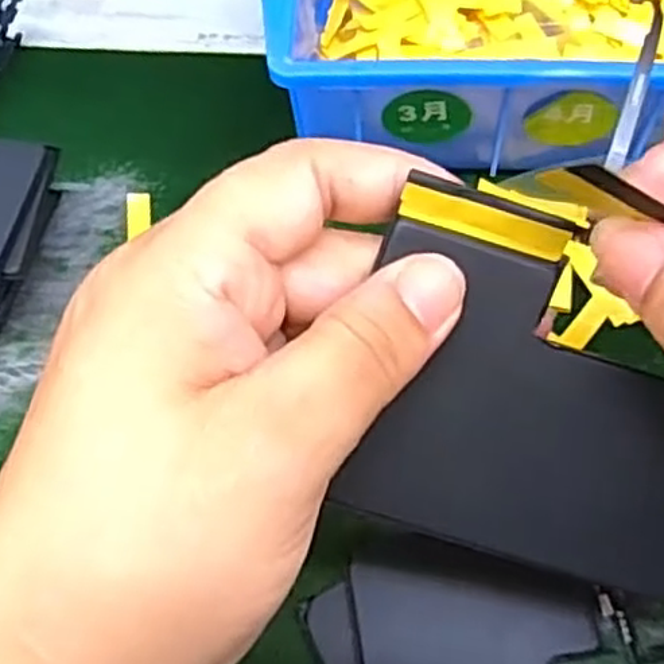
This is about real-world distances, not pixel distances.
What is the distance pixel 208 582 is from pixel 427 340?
0.058 metres

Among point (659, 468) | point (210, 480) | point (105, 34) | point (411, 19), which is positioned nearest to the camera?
point (210, 480)

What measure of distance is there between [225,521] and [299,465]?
0.046 ft

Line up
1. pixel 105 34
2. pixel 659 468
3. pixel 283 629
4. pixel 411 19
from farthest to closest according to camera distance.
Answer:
pixel 105 34 → pixel 411 19 → pixel 283 629 → pixel 659 468

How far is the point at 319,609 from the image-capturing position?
0.243 meters

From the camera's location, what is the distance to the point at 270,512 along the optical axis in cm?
14.2

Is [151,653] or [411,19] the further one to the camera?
[411,19]

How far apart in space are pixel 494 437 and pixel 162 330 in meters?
0.078

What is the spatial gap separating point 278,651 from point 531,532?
8.5cm

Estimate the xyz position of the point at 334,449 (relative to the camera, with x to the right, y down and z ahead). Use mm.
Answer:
(1, 19, 149)

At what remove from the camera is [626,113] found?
0.559 ft

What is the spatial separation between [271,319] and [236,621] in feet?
0.166

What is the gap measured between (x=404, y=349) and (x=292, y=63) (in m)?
0.122

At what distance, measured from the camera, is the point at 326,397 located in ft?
0.483

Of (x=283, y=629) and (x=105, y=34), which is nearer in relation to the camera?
(x=283, y=629)

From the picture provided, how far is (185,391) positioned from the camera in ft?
0.466

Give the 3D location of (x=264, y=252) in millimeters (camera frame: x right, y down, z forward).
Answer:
(-12, -15, 158)

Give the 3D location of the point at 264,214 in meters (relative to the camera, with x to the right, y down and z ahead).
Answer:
(-0.012, -0.022, 0.157)

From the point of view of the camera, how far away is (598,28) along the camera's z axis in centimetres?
28.6

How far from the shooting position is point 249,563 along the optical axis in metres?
0.143

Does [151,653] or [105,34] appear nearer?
[151,653]

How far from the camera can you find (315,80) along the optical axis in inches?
9.83

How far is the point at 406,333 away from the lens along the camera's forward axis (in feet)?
0.529
